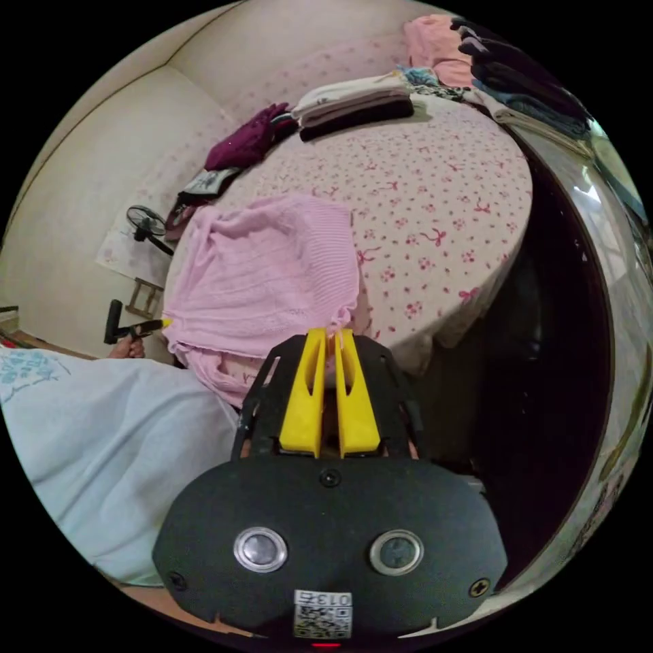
Of the two, the spot at (322, 186) and the spot at (463, 244), which is closest to the camera? Answer in a sentence.
Between the spot at (322, 186) and the spot at (463, 244), the one more in the foreground is the spot at (463, 244).
Of the two, the spot at (356, 272) and the spot at (426, 320), which is closest to the camera? Answer in a sentence.
Between the spot at (356, 272) and the spot at (426, 320), the one more in the foreground is the spot at (426, 320).
Of the two, the spot at (403, 204) and the spot at (429, 297), which is closest to the camera? Answer in a sentence.
Between the spot at (403, 204) and the spot at (429, 297), the one more in the foreground is the spot at (429, 297).
So how far away from us is the spot at (387, 320) in this picture? Answer in a sentence.
The range from the camera to the spot at (387, 320) is 20.8cm.
Work out how far the spot at (429, 297) is from the spot at (426, 320). Answer in a sentence.
Measured point to point, the spot at (429, 297) and the spot at (426, 320) are 2.7cm apart.
